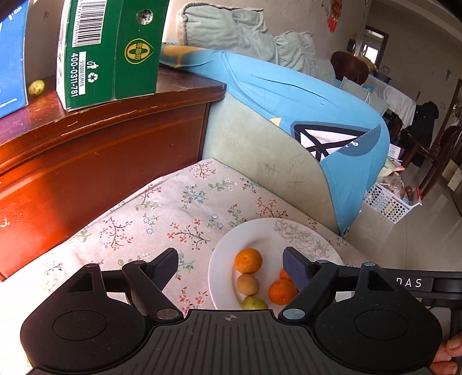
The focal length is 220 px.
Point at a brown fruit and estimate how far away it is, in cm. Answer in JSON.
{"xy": [247, 284], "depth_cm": 23.4}
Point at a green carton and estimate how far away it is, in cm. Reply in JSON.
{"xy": [110, 52], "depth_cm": 15.4}
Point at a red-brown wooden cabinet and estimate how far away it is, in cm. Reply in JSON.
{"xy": [95, 153], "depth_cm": 23.1}
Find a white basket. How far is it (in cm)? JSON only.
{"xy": [387, 202], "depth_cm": 97.7}
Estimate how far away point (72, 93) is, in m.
0.153
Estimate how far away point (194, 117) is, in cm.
35.3
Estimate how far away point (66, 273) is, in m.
0.204
